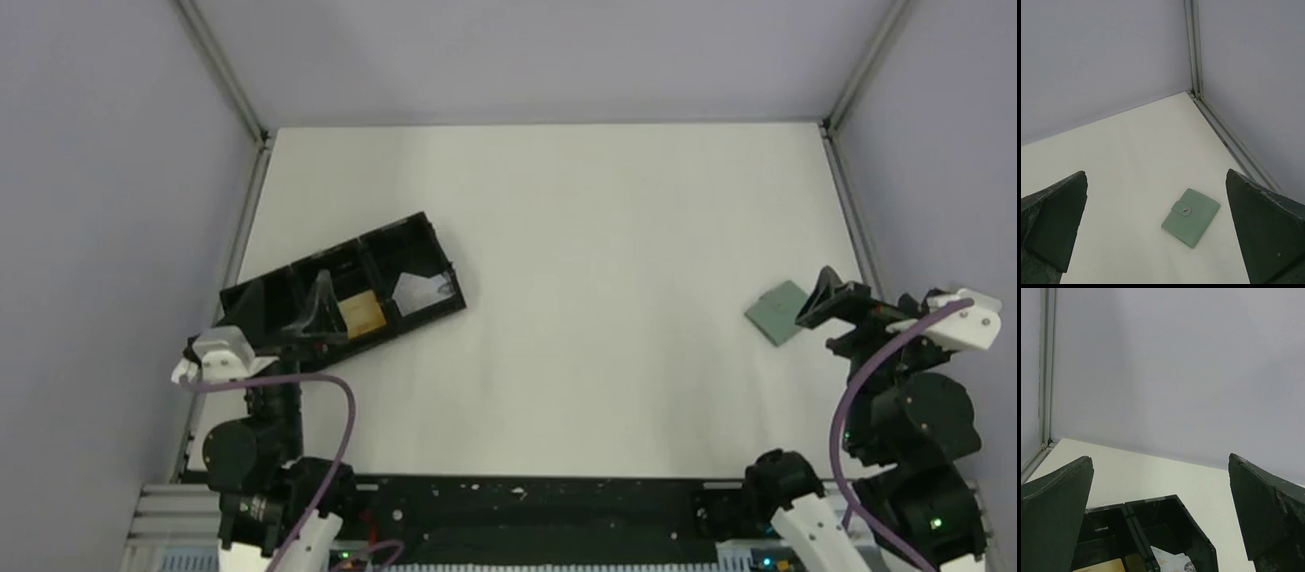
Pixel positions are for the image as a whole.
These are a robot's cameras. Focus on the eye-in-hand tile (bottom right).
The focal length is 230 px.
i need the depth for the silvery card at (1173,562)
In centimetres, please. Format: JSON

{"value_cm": 43}

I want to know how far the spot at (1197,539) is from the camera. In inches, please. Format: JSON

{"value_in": 17}

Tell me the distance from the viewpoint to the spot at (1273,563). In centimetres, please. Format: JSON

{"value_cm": 9}

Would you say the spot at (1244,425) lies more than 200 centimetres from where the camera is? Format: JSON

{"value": false}

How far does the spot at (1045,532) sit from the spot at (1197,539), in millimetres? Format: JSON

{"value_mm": 391}

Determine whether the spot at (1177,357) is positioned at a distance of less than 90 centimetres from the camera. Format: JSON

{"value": true}

